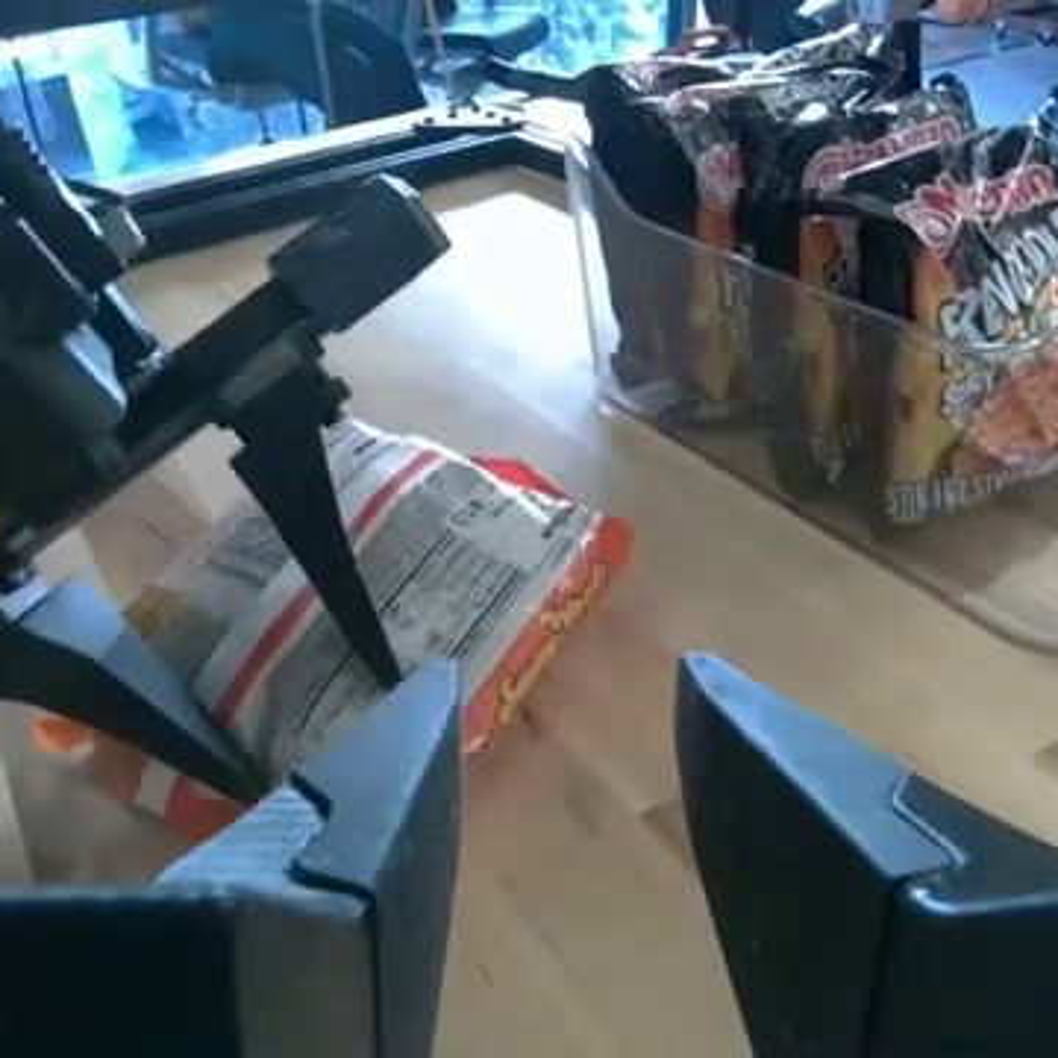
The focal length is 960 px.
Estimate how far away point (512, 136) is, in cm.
66.0
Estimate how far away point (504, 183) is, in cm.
64.0
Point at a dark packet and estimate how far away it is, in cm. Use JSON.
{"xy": [994, 401], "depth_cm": 28.9}
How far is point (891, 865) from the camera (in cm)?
6.1
